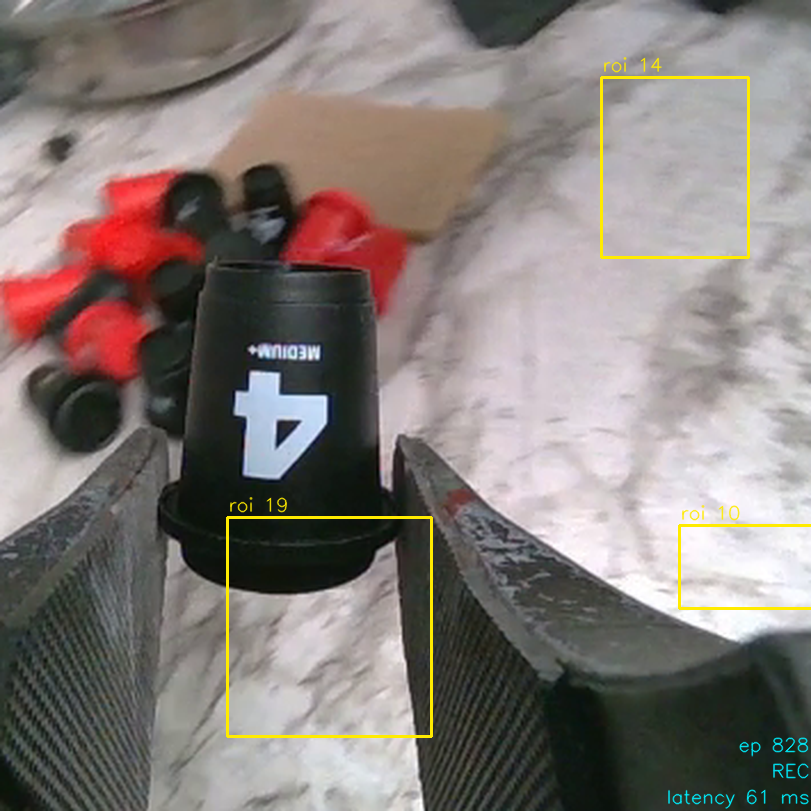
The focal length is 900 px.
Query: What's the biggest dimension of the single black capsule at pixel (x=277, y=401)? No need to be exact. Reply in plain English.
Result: Roughly 4 centimetres at its longest.
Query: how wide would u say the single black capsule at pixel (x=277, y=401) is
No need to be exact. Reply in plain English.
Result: My estimate is 3 centimetres.
